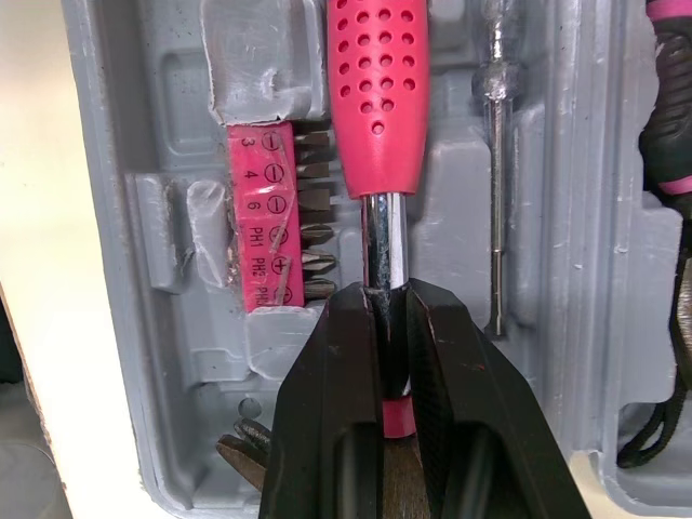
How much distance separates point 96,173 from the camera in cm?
10.4

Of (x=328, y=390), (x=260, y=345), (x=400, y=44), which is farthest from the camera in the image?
(x=260, y=345)

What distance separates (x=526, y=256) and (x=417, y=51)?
53mm

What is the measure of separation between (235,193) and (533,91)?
0.074 meters

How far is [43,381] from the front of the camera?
0.134 metres

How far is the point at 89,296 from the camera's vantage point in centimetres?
12.6

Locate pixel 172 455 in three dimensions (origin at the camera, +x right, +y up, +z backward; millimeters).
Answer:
(-51, -58, -123)

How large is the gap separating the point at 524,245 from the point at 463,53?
0.158 feet

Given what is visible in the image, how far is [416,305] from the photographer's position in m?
0.088

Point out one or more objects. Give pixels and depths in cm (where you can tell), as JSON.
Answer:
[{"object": "clear-handled tester", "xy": [497, 130]}, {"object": "tool case", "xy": [103, 162], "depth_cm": 10.4}, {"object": "bit rack", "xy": [265, 215], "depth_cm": 10.5}, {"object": "hammer", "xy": [377, 88], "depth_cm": 8.8}]

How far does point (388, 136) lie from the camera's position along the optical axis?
0.090 meters

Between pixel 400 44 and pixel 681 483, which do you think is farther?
pixel 681 483

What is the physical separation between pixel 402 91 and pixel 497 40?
0.028 metres

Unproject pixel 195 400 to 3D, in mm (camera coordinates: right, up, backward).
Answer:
(-43, -40, -120)

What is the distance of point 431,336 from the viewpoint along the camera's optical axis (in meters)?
0.072

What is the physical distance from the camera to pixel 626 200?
0.320 ft

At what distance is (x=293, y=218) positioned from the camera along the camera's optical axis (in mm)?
107

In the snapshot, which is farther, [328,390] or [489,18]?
[489,18]
